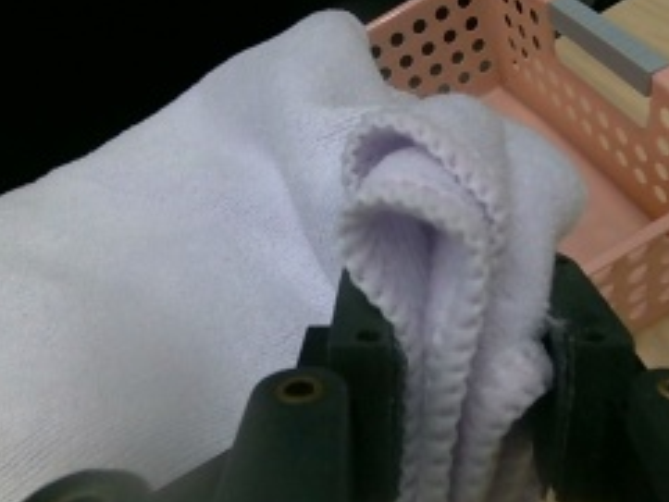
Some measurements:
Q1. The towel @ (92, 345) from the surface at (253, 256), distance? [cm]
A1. roughly 4.2 centimeters

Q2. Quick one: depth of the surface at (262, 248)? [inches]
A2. The camera is 6.1 inches from the surface at (262, 248).

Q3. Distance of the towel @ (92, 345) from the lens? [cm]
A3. Close to 13.8 centimeters.

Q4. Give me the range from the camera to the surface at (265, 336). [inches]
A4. Depth: 5.4 inches.

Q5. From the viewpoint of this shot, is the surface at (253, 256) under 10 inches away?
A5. yes

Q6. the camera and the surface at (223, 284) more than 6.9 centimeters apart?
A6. yes

